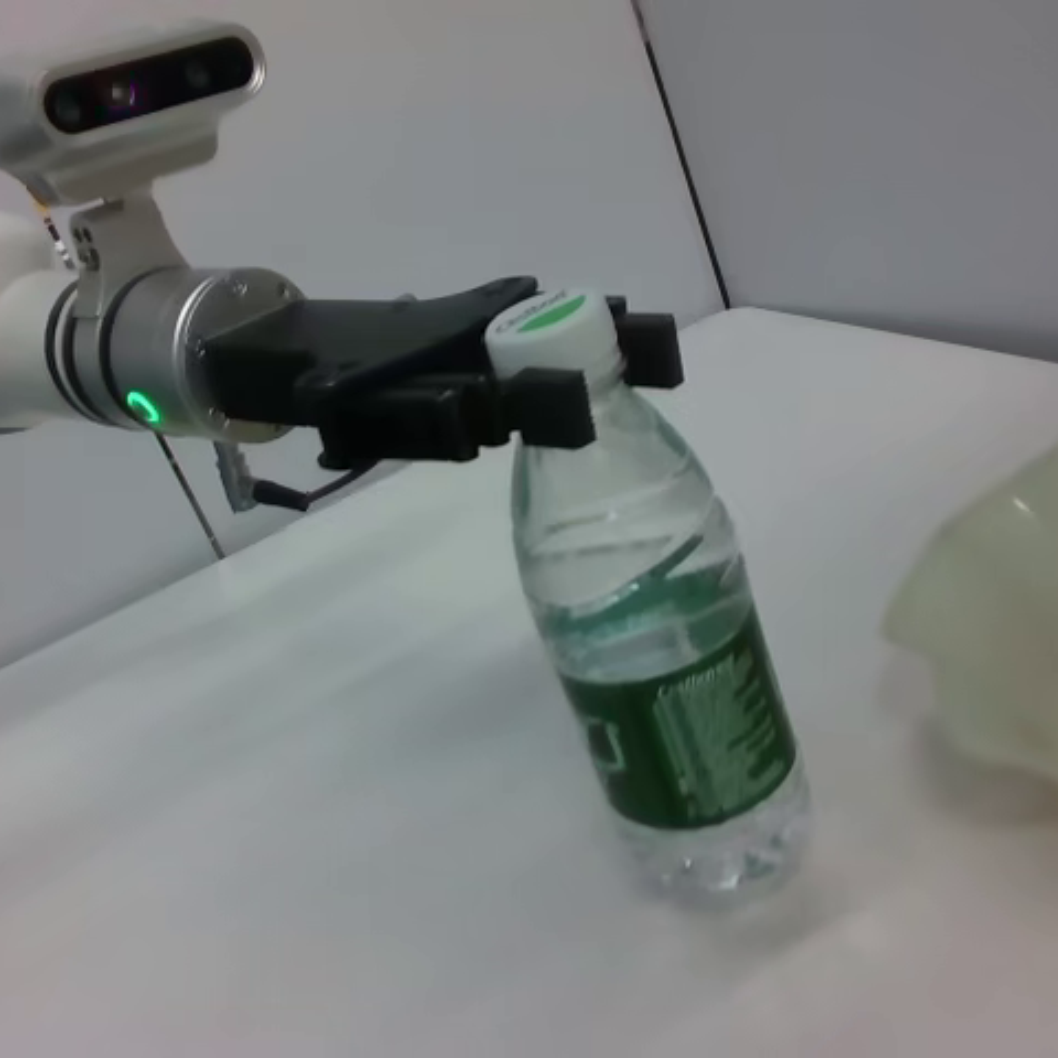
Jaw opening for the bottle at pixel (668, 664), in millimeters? 60mm.
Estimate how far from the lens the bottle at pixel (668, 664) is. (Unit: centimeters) 36.4cm.
